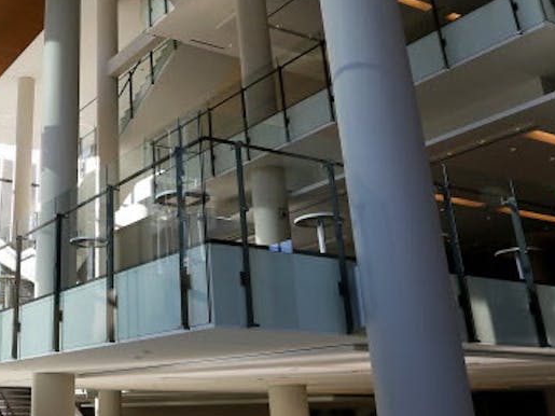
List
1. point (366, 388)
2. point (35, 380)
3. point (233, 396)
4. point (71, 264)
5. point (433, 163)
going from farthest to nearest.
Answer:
point (233, 396)
point (366, 388)
point (433, 163)
point (35, 380)
point (71, 264)

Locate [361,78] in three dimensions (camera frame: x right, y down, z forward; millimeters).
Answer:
(591, -997, 5857)

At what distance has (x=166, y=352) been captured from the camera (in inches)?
275

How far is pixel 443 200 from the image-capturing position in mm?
7695

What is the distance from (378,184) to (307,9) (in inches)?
397

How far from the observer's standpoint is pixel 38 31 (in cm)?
1485

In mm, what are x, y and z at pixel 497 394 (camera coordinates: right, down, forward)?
(4566, 4072, 18250)

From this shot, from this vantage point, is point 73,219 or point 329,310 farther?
point 73,219

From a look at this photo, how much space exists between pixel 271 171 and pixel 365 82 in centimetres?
136

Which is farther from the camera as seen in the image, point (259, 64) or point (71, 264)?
point (259, 64)

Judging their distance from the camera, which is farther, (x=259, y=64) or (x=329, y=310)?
(x=259, y=64)

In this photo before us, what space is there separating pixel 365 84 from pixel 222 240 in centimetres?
160

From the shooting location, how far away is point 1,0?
13550mm

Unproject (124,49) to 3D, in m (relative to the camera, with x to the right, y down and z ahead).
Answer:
(-3.56, -3.74, 16.69)

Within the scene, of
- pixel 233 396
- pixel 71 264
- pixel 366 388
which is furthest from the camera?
pixel 233 396

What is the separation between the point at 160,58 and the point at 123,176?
33.5 ft

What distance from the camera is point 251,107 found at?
12.3 metres

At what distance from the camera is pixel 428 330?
5.46 m

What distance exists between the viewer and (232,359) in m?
7.63

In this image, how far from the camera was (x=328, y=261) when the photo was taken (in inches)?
253

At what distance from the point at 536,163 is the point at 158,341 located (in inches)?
316

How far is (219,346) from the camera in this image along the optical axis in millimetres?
6513

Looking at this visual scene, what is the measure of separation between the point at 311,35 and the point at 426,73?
5.79m
